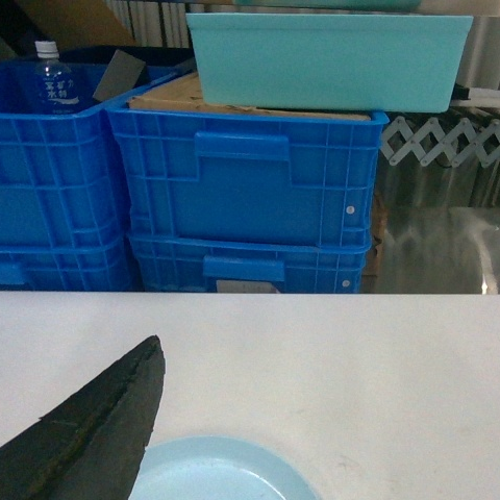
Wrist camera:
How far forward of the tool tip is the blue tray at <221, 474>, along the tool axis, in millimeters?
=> 110
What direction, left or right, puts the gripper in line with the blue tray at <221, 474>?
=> left
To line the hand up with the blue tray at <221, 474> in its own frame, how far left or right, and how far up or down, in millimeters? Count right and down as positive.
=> [-70, 227]
